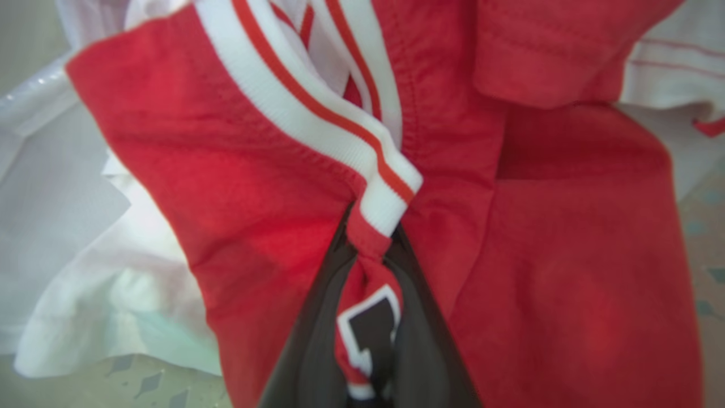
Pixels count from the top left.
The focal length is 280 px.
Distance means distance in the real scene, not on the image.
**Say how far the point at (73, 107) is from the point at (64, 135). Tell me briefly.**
approx 0.02 m

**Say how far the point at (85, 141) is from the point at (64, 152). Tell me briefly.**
approx 0.02 m

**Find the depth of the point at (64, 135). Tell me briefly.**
Somewhere near 0.20 m.

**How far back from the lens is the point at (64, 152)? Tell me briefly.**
0.20 m, roughly.

